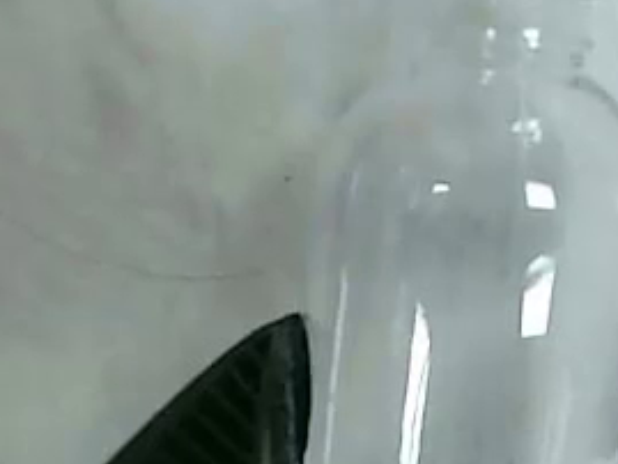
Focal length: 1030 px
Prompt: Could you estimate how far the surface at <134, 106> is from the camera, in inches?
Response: 5.5 inches

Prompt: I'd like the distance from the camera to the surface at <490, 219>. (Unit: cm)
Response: 13.9 centimeters

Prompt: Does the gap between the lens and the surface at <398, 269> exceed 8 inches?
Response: no

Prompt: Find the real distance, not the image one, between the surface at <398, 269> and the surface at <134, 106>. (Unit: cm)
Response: 4.0 centimeters

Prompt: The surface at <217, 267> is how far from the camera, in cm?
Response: 13.9 centimeters

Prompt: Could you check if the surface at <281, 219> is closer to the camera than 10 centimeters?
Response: no

